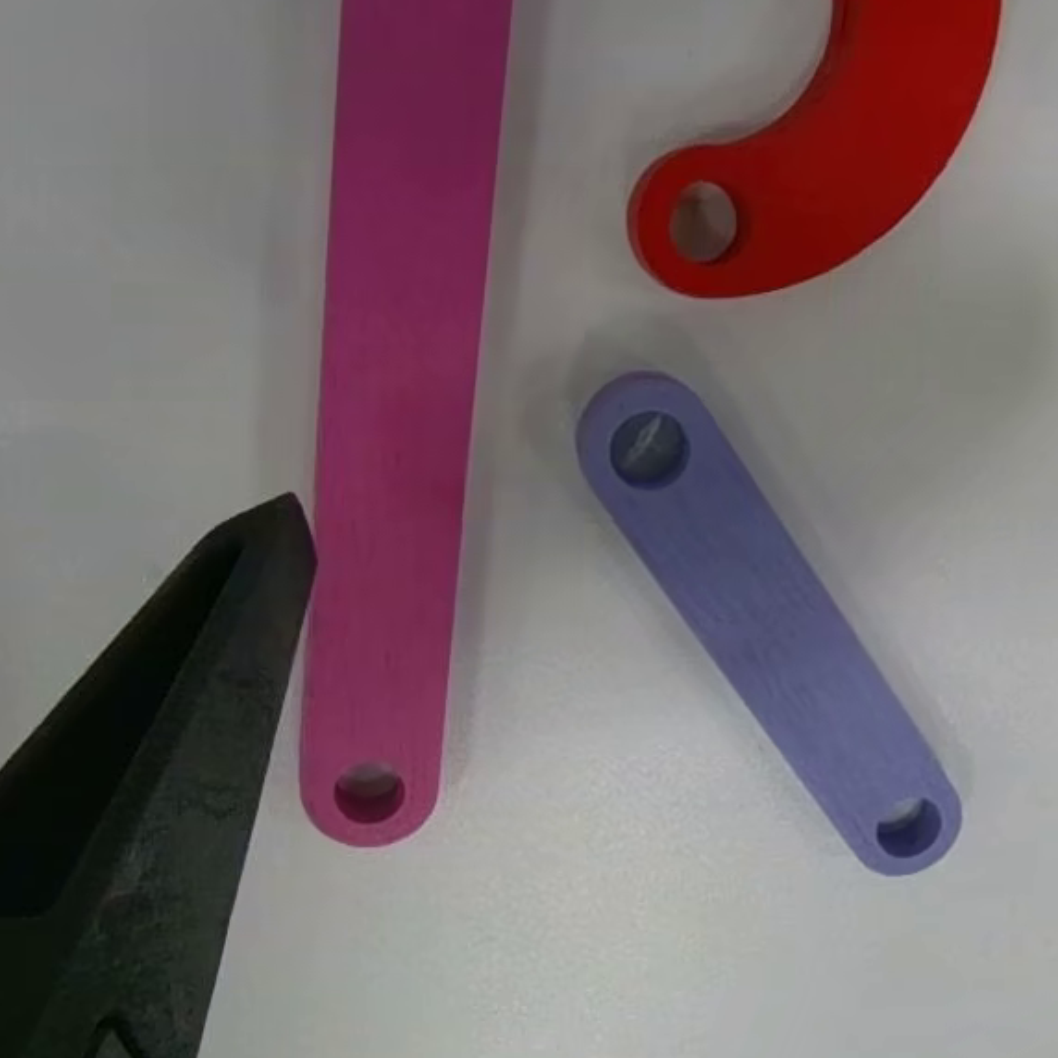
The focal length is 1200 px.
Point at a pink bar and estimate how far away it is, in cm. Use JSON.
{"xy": [418, 17], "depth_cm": 12.9}
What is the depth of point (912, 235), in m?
0.156
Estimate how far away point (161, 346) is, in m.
0.140
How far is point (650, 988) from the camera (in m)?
0.186
